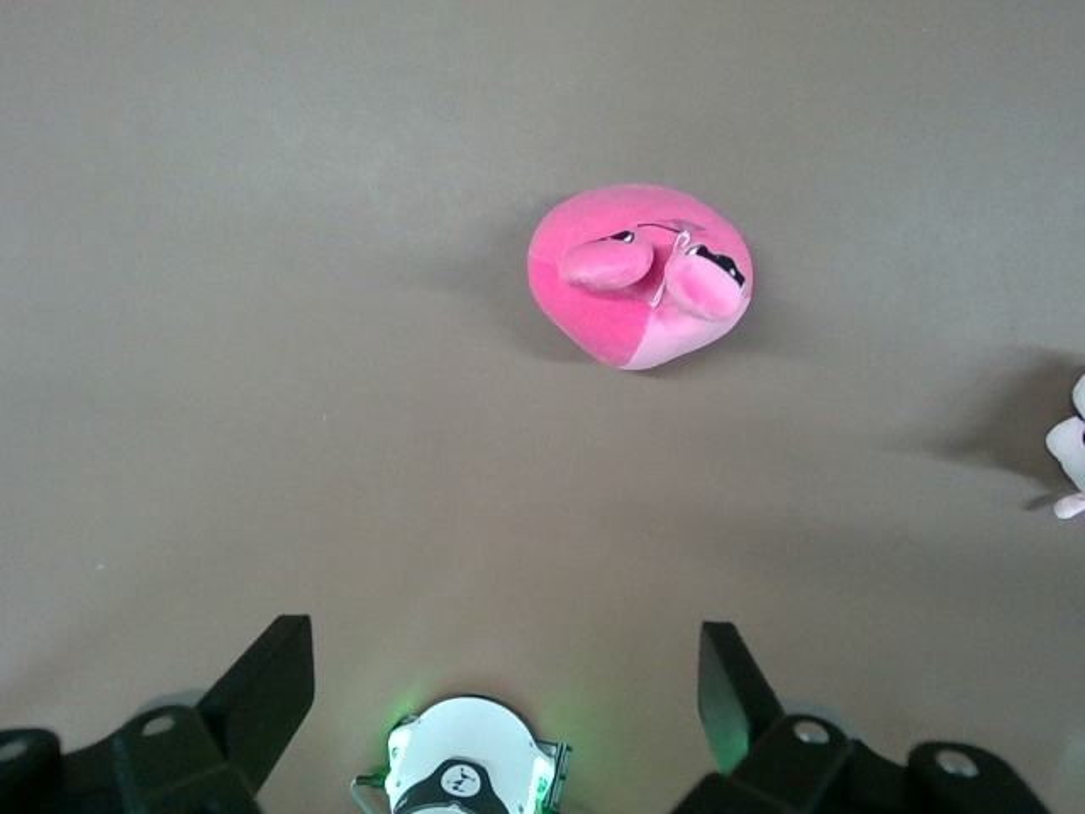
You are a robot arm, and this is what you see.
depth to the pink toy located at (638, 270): 416mm
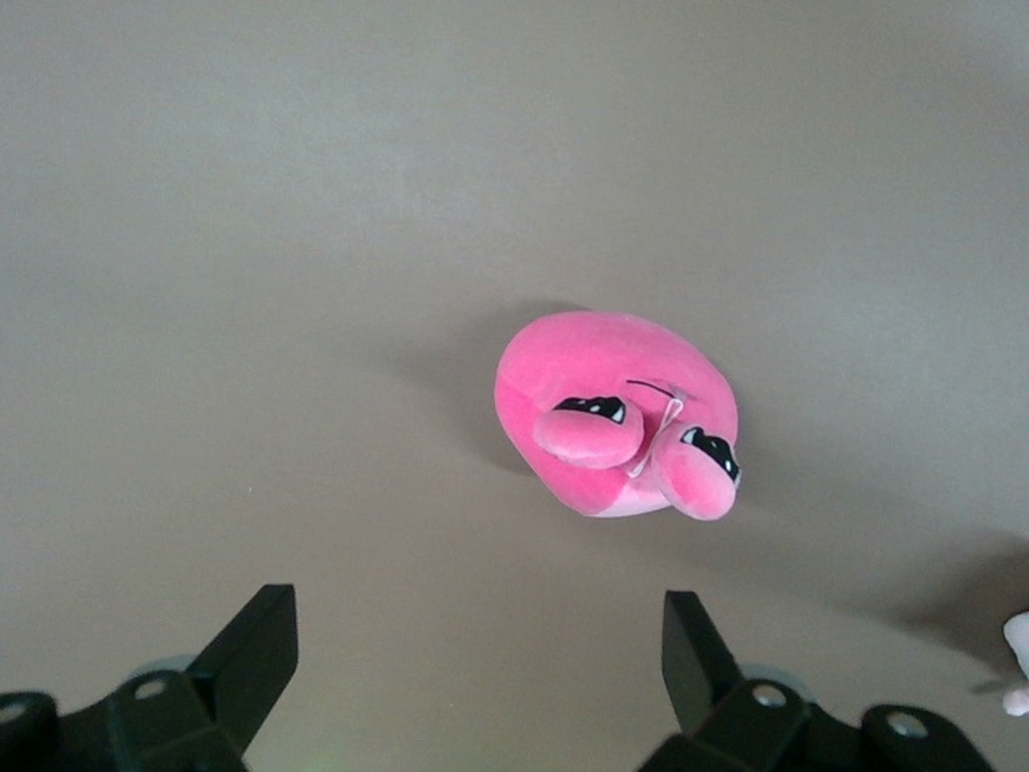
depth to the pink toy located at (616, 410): 350mm
